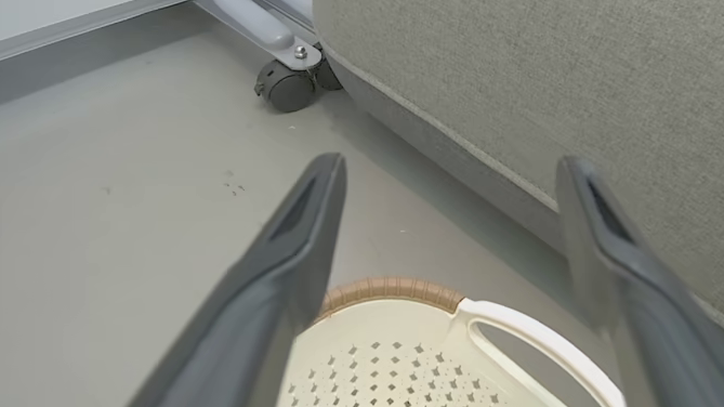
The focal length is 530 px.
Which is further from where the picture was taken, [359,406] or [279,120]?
[279,120]

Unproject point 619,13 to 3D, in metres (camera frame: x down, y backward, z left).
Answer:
(-0.106, -0.273, -0.145)

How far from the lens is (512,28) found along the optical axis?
1.070ft

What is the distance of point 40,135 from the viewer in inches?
22.48

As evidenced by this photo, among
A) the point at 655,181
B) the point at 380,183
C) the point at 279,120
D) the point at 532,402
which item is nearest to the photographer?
the point at 532,402

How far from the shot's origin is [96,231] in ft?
1.63

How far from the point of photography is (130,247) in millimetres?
488

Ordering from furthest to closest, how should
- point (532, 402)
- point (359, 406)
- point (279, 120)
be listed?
point (279, 120) > point (359, 406) > point (532, 402)

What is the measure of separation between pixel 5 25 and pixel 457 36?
0.46 m

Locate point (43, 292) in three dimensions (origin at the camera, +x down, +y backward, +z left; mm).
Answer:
(69, -459, 249)

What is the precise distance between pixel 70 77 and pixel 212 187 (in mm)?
248

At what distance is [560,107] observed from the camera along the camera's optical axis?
0.33 meters

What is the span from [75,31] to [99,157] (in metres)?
0.15

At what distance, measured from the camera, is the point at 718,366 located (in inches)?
2.36

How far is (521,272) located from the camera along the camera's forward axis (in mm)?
480

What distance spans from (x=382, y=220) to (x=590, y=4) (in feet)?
0.94

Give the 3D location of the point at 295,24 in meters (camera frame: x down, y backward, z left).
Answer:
(-0.216, -0.636, 0.079)

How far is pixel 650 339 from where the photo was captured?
0.217ft

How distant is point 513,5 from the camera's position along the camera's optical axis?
31.9cm

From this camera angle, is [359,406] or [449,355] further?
[359,406]

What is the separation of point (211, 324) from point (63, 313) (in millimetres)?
434

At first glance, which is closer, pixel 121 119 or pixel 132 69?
pixel 121 119

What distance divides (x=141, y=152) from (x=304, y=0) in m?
0.26
